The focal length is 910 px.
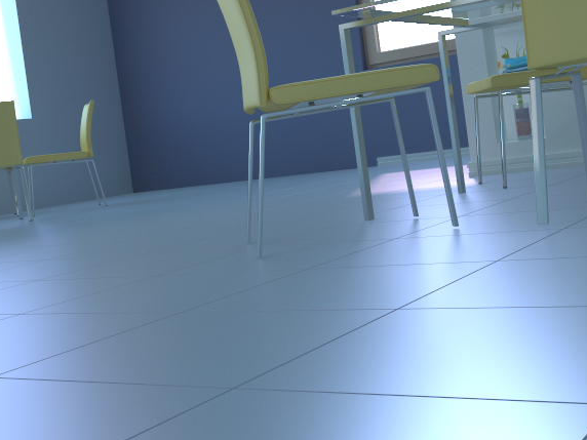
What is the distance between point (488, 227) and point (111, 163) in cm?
626

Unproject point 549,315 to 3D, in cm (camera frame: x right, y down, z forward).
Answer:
(30, 11, 106)

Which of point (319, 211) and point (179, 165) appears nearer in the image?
point (319, 211)

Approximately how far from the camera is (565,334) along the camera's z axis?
962 millimetres

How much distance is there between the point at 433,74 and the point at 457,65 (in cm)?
430

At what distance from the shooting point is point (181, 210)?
14.1 ft

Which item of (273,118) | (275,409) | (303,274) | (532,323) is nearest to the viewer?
(275,409)

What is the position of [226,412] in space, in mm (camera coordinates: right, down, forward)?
(-62, 178, 863)

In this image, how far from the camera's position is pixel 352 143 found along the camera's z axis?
22.2 ft

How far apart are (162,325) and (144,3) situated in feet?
22.2

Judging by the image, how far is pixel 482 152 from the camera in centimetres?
383

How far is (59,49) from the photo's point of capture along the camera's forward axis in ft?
24.7

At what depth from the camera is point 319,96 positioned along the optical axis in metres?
2.01

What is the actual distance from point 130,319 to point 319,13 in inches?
220

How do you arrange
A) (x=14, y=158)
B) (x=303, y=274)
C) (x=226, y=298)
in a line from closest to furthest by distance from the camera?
(x=226, y=298)
(x=303, y=274)
(x=14, y=158)

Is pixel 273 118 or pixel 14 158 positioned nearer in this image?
pixel 273 118

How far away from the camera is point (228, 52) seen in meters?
7.30

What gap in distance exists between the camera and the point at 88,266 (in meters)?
2.36

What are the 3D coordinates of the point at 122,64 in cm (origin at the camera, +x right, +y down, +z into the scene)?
(-149, -137, 797)

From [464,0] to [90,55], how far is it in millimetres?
5979

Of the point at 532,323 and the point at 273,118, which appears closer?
the point at 532,323

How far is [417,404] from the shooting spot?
2.62ft

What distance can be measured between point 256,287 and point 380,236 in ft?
1.92
